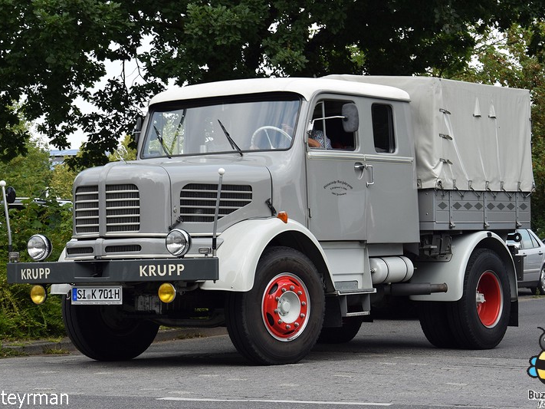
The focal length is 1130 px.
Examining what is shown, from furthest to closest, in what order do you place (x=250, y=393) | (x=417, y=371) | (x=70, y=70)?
(x=70, y=70)
(x=417, y=371)
(x=250, y=393)

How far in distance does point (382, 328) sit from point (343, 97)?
5766mm

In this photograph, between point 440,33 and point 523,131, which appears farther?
point 440,33

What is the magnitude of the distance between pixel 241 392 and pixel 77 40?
426 inches

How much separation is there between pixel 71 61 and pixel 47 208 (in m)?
3.42

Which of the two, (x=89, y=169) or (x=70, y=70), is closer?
(x=89, y=169)

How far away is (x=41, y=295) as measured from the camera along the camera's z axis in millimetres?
10798

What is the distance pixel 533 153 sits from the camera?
1608 inches

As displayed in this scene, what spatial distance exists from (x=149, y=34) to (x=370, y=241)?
32.1 feet

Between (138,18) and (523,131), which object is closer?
(523,131)

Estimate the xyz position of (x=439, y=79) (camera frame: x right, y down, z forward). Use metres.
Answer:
(1.87, -1.39, 12.66)

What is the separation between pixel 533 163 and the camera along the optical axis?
39716mm

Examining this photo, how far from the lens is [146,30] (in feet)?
66.3

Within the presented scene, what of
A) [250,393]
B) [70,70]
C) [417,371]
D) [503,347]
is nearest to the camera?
[250,393]

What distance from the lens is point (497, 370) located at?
10.4 metres

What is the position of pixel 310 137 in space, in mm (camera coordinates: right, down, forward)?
(375, -665, 11312)

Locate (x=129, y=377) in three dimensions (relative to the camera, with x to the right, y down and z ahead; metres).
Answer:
(-1.23, 1.48, 9.71)

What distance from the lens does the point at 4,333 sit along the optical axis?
13.2 meters

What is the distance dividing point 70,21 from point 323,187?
7603 mm

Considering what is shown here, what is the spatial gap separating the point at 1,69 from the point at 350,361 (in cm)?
1049

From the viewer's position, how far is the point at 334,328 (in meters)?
13.9

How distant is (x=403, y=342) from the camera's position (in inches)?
553

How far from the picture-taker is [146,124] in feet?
39.9
